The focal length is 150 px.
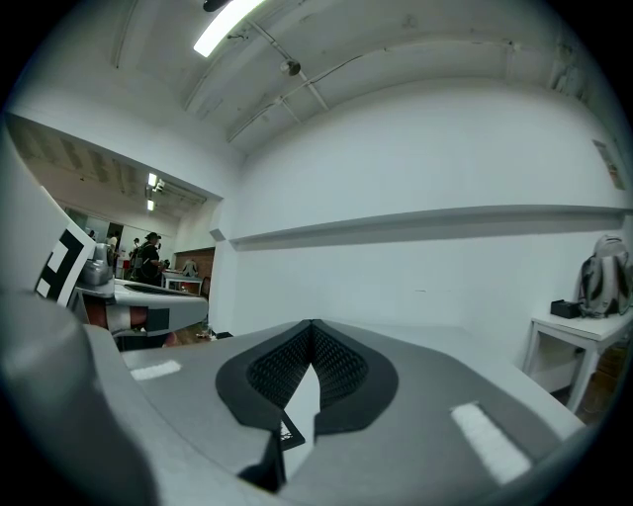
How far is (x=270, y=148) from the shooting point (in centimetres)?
178.8

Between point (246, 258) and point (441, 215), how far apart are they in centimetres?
196.8

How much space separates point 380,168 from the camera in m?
0.94

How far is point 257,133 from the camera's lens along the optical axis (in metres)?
1.76

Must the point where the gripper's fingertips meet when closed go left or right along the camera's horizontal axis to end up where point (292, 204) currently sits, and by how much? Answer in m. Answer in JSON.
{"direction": "left", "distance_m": 0.205}

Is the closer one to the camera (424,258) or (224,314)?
(424,258)

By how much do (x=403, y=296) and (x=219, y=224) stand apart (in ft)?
7.18

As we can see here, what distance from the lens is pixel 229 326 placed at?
176.0 centimetres

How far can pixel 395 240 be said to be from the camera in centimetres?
93.9

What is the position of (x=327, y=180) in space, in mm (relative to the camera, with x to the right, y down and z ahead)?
(101, -566, 1161)

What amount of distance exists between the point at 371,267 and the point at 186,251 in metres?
4.57

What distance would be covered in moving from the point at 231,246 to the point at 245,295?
0.72m

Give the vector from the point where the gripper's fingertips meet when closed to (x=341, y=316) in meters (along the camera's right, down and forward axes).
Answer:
(0.197, 0.439, 0.922)

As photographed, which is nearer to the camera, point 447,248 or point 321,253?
point 447,248

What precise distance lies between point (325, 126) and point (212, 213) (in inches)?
103.35

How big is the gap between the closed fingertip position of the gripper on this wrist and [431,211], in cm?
98.8

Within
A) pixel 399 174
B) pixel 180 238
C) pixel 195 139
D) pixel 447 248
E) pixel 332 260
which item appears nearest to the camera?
pixel 447 248

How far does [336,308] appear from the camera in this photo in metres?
1.06

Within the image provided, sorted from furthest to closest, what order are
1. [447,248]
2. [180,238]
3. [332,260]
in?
[180,238] > [332,260] > [447,248]

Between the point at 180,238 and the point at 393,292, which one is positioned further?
the point at 180,238

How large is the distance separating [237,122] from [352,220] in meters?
2.29

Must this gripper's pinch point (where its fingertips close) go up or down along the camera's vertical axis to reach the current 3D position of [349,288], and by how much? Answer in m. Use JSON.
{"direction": "down", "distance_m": 0.227}

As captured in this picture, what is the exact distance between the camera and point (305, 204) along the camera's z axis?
124.0 cm

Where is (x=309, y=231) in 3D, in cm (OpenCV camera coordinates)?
(-5.8, -15.8, 133.2)

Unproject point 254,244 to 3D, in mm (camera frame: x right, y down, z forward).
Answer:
(-738, -57, 1741)

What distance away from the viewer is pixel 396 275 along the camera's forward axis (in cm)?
89.7

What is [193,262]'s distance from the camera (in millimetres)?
2750
